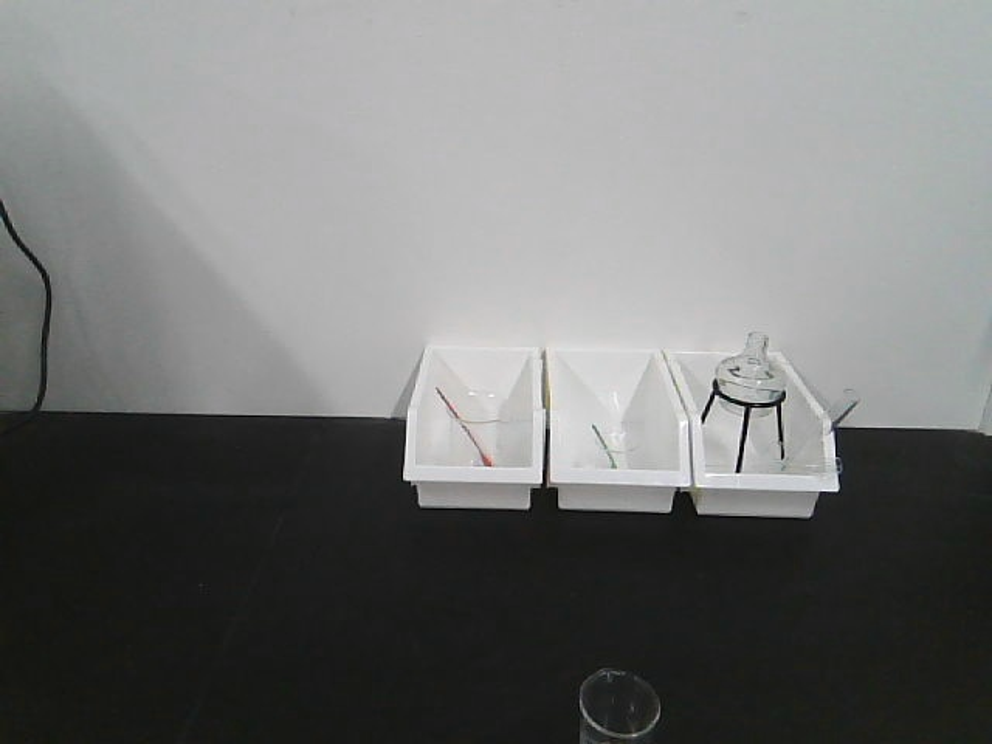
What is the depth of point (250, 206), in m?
0.968
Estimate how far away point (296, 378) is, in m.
1.053
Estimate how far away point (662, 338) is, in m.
1.009
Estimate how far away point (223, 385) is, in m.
1.071
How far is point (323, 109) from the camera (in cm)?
91.4
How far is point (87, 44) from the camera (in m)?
0.888
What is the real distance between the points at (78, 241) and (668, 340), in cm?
78.1
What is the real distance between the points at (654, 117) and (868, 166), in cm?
26.8
